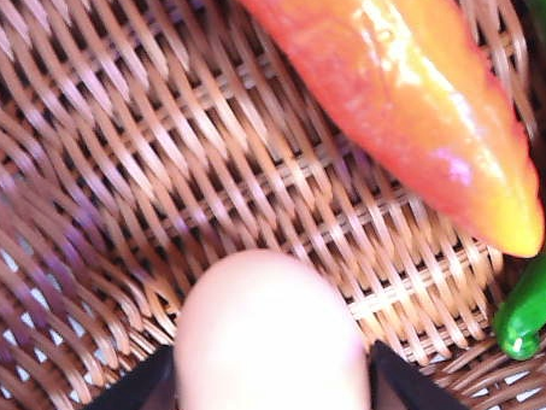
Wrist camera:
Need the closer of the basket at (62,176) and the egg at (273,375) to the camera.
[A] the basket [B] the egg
B
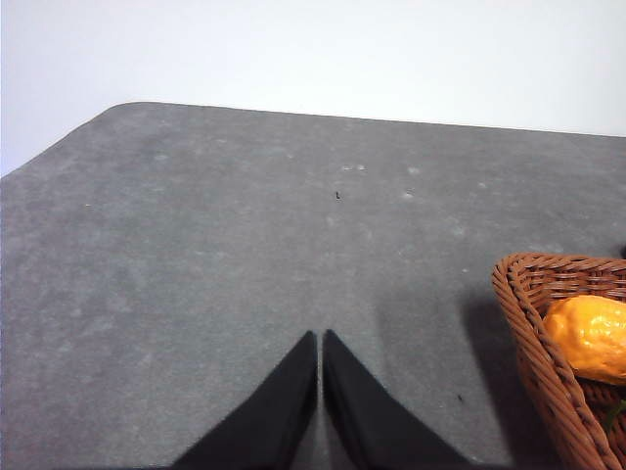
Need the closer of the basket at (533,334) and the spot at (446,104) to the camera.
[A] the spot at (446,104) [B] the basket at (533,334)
B
